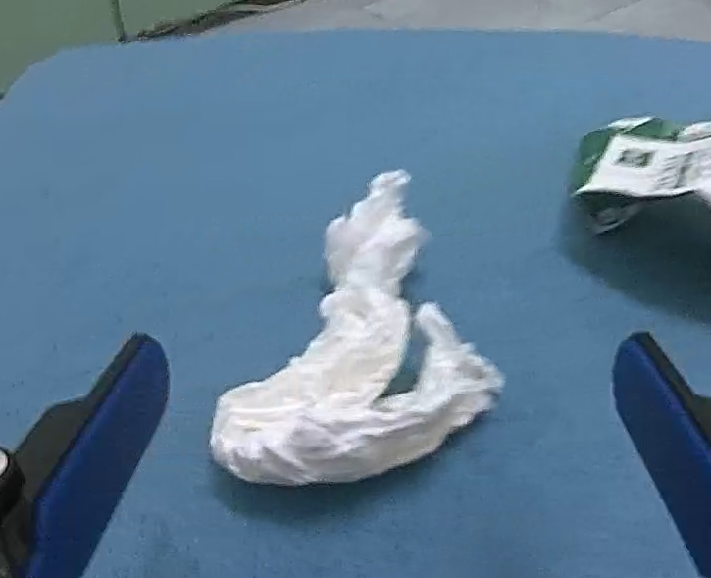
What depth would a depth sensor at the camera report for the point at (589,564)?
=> around 15.0 cm
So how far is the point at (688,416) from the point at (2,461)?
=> around 10.2 cm
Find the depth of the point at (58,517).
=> around 7.3 cm
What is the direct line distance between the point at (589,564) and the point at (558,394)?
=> around 5.9 cm
